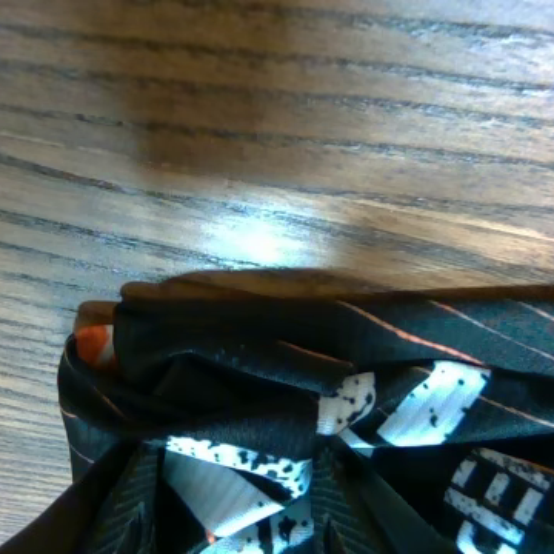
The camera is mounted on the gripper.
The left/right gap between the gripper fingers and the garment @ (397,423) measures 1 in to the right.
